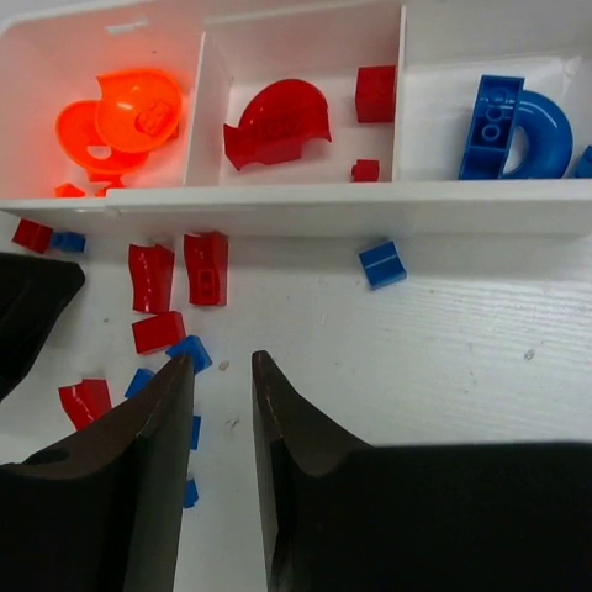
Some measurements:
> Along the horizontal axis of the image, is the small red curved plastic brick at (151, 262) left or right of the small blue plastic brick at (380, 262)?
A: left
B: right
A: left
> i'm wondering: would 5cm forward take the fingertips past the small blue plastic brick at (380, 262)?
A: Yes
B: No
B: No
